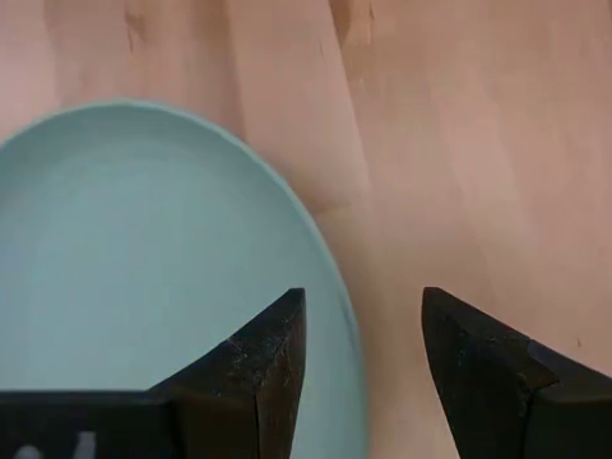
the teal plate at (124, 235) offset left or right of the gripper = left by 9.9cm
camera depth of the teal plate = 17.7cm
